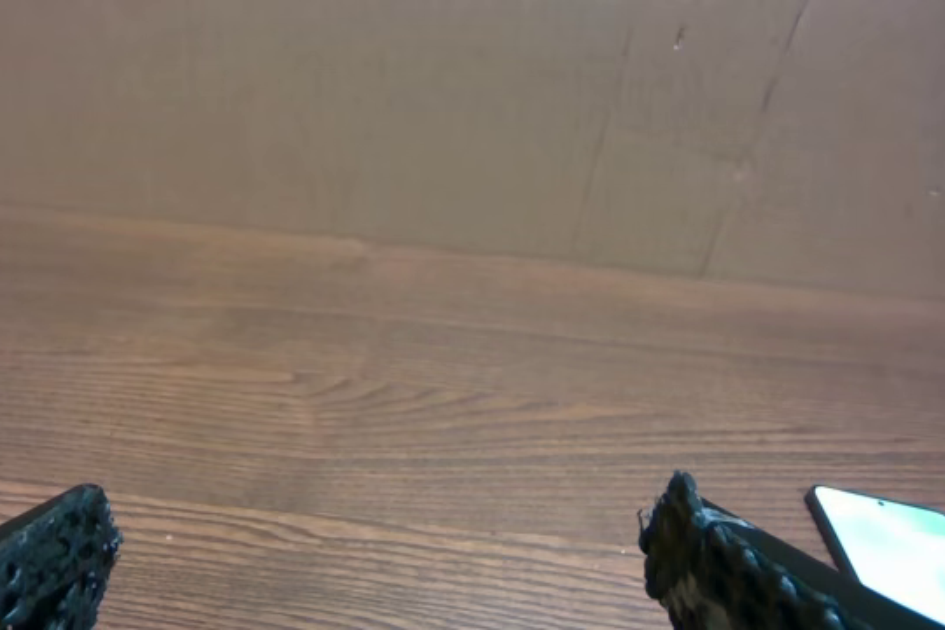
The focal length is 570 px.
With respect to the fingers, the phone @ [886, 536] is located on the right.
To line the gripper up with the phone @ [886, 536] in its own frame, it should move 0.27 m to the right and 0.17 m down.
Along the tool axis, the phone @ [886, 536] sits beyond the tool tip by 0.15 m.
